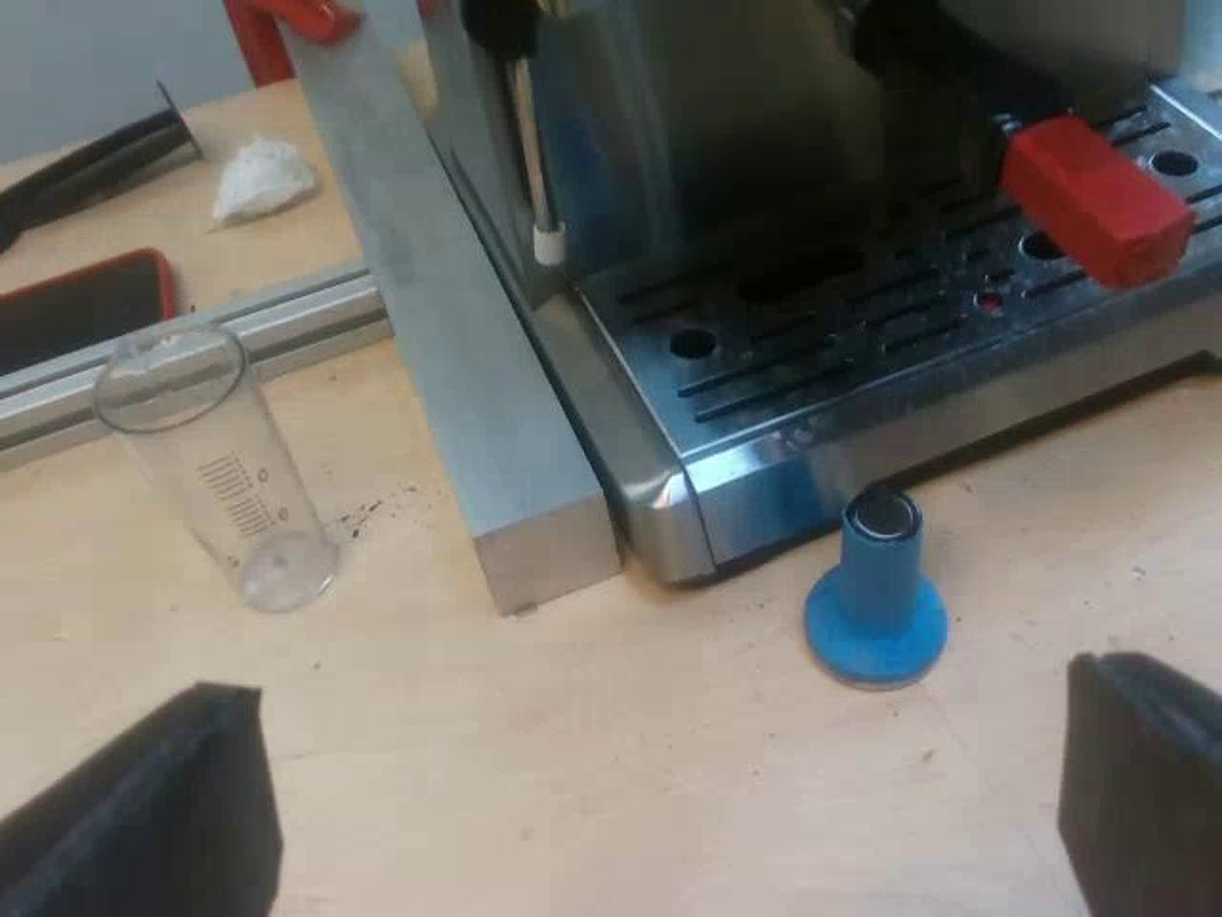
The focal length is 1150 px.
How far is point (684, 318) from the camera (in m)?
0.47
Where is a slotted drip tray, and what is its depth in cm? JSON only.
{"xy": [736, 339], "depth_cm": 46.0}
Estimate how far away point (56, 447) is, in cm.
55.2
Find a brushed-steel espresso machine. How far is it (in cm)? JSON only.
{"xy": [787, 295], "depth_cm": 47.5}
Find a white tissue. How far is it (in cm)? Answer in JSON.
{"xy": [264, 180], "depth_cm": 64.3}
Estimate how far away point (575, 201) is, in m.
0.47
